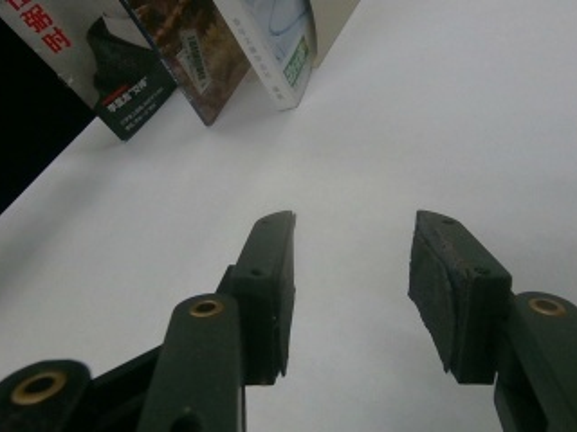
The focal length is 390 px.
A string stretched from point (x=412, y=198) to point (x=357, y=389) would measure 88 mm.
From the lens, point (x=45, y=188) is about 442 mm away.
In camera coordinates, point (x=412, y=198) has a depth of 181 mm.
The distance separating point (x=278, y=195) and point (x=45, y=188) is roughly 330 mm.
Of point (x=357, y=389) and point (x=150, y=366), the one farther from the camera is point (x=357, y=389).
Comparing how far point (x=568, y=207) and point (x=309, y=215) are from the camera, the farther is point (x=309, y=215).
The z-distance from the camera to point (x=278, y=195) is 232 mm.
